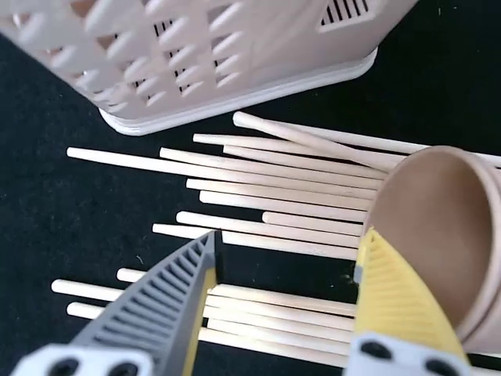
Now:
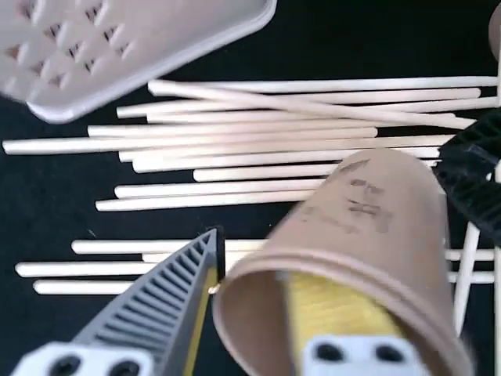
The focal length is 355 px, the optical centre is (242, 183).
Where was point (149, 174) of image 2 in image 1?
[215, 206]
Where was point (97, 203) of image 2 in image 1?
[154, 225]
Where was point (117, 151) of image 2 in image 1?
[185, 177]
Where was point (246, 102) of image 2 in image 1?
[331, 151]
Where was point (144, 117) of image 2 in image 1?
[220, 147]
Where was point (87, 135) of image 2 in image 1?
[158, 157]
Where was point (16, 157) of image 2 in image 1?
[76, 161]
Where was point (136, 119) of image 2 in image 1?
[212, 148]
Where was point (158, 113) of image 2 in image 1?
[236, 146]
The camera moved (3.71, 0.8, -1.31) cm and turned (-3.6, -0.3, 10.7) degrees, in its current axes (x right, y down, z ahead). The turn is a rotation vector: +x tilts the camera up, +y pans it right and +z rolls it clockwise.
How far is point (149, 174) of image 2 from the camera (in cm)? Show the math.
Same point in image 1: (215, 206)
Lens distortion: small
With the camera's turn undone = (215, 206) rotated by (3.6, 0.3, -10.7) degrees = (220, 188)
Shift in x = 220 - 149 = 71 px
Pixels from centre = 220 - 242 = -22 px
Depth = (focal length * move right - pixels from centre * move ahead) / shift = (355 * 3.71 - (-22) * (-1.31)) / 71 = (1317.05 - 28.82) / 71 = 1288.23 / 71 = 18.1 cm
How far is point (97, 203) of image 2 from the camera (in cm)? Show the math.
Same point in image 1: (154, 225)
Lens distortion: small
With the camera's turn undone = (154, 225) rotated by (3.6, 0.3, -10.7) degrees = (164, 218)
Shift in x = 164 - 97 = 67 px
Pixels from centre = 164 - 242 = -78 px
Depth = (focal length * move right - pixels from centre * move ahead) / shift = (355 * 3.71 - (-78) * (-1.31)) / 67 = (1317.05 - 102.18) / 67 = 1214.87 / 67 = 18.1 cm
